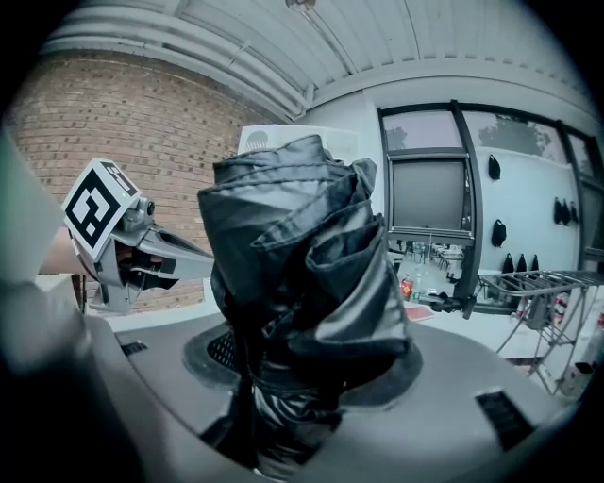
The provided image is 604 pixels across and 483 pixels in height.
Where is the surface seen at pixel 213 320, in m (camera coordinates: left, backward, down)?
(0.056, -0.073, 0.050)

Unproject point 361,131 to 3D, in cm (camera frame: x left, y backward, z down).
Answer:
(-58.2, -115.9, -107.9)

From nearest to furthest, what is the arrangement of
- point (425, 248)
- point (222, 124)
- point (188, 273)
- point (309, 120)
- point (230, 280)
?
point (230, 280), point (188, 273), point (222, 124), point (425, 248), point (309, 120)

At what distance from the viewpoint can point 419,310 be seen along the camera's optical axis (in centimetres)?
96.8

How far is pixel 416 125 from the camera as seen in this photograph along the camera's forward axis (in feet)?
3.483

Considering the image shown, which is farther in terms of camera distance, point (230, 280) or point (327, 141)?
point (327, 141)

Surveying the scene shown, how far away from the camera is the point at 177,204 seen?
883mm

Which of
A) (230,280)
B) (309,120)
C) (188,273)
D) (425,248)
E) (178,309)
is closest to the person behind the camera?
(230,280)

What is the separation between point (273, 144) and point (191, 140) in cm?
71.5

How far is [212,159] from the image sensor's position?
1046 mm

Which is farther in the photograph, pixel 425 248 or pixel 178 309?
pixel 425 248

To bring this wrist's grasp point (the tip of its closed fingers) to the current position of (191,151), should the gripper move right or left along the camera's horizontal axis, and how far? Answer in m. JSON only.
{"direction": "left", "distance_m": 0.919}

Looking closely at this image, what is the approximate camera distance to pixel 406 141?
115.8cm

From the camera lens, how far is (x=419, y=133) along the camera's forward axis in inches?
41.65

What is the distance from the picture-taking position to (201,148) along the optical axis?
3.099 ft

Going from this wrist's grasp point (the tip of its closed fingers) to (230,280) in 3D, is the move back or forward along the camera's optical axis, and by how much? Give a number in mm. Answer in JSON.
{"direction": "back", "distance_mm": 37}

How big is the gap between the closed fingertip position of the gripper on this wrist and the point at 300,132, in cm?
128.3

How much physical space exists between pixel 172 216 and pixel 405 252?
2156 millimetres

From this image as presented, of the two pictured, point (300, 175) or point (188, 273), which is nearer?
point (300, 175)

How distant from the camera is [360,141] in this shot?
39.31 inches

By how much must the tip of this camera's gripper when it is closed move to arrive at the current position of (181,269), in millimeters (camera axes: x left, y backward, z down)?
(132, -25, -20)

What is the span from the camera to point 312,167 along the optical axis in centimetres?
7.4

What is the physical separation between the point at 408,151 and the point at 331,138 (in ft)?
2.745

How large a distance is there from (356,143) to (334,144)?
0.657 feet

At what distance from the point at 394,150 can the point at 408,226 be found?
82.9 centimetres

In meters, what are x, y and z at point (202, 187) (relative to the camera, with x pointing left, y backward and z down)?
(0.854, -1.021, -0.447)

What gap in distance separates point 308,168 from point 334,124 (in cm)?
181.0
